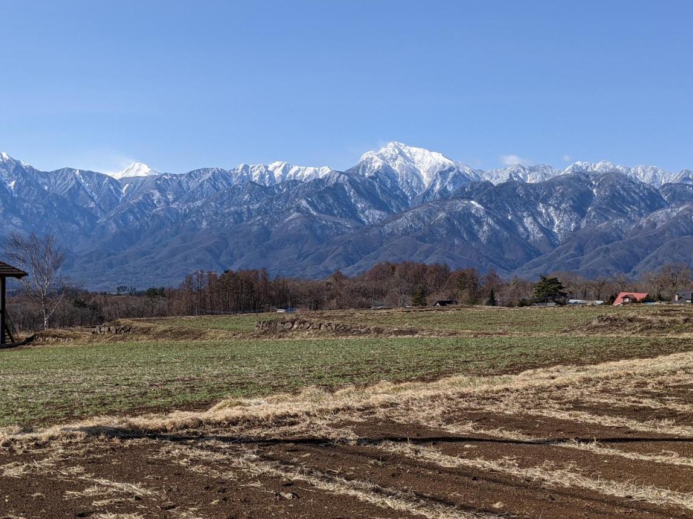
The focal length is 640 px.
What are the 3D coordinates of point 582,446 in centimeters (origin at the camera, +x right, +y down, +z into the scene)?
(396, 315, 1069)

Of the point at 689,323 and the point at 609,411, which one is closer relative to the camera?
the point at 609,411

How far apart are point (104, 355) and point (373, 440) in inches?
960

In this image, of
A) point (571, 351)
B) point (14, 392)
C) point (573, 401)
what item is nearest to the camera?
point (573, 401)

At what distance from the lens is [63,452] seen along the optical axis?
10.5 m

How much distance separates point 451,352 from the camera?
97.9 ft

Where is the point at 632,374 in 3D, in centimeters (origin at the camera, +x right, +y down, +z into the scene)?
(905, 365, 2018)

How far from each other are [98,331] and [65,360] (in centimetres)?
2212

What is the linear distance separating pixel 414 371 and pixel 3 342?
33.3 meters

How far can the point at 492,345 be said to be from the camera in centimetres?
3336

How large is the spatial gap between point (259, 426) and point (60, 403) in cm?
668

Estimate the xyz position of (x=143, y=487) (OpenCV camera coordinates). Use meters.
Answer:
(-2.71, 3.06, 8.60)

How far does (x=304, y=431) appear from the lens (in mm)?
12147

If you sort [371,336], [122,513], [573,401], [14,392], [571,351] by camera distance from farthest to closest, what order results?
[371,336]
[571,351]
[14,392]
[573,401]
[122,513]

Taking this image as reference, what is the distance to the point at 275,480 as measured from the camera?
889 cm

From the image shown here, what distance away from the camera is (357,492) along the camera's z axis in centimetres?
833

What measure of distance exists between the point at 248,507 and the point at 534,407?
8.92m

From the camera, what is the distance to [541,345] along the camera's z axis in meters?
33.5

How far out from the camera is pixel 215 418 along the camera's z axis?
13.1 m

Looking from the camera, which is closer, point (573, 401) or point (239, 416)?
point (239, 416)

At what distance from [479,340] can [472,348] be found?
18.3 feet

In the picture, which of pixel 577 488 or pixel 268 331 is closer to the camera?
pixel 577 488

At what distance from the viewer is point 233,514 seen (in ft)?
24.7
